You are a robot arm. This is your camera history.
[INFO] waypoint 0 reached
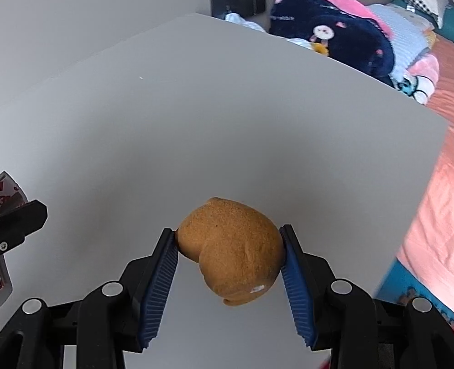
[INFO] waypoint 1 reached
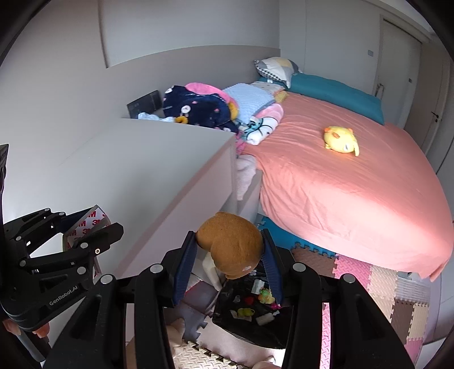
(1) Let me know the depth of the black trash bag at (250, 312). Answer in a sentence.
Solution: It's roughly 687mm from the lens.
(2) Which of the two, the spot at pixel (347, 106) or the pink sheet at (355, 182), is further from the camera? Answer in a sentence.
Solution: The spot at pixel (347, 106) is the more distant one.
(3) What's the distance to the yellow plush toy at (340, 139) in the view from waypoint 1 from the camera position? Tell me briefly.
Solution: Maybe 731mm.
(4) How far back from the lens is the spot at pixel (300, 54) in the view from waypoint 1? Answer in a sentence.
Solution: The spot at pixel (300, 54) in the view from waypoint 1 sits about 1859mm away.
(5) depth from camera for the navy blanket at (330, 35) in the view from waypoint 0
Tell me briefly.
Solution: 476mm from the camera.
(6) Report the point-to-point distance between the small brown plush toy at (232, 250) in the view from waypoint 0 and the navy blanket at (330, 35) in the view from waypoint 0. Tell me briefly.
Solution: About 536mm.
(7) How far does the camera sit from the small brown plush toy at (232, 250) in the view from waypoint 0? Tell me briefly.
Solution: Maybe 98mm.
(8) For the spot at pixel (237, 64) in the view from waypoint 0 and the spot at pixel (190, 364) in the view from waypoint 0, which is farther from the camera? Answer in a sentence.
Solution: That would be the spot at pixel (237, 64) in the view from waypoint 0.
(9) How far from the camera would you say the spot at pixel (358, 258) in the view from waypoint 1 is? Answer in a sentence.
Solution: The spot at pixel (358, 258) in the view from waypoint 1 sits about 762mm away.
